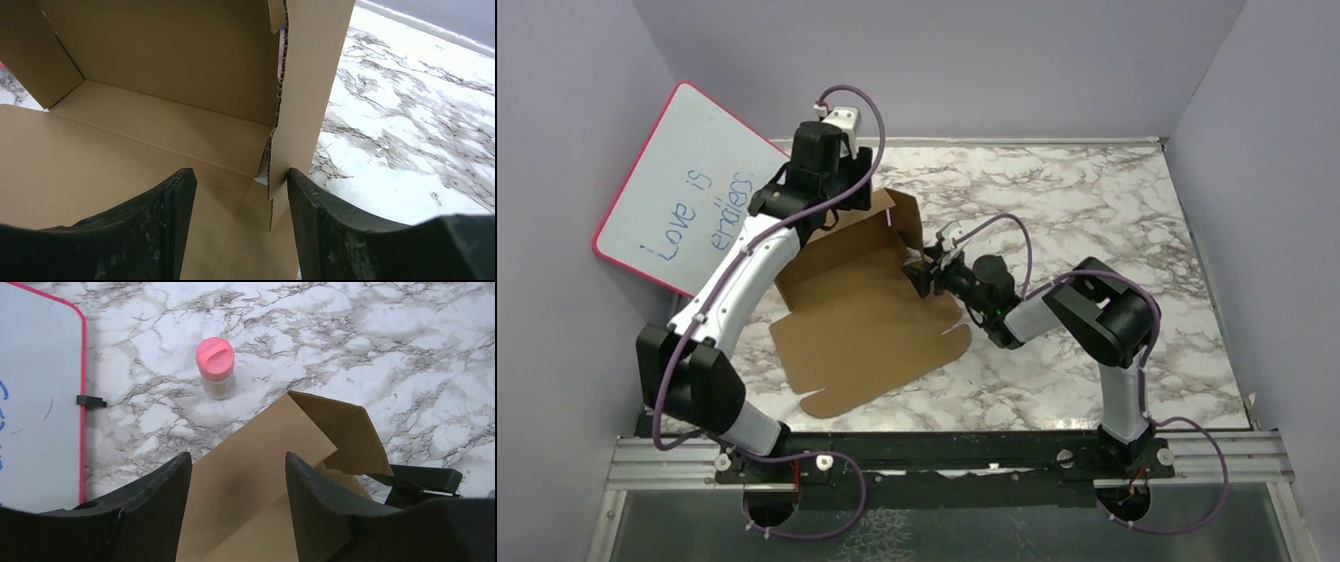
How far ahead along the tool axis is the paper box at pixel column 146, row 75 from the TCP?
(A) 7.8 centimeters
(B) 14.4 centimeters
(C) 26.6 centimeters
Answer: B
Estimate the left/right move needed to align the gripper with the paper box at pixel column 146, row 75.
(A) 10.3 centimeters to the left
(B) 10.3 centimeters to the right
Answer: A
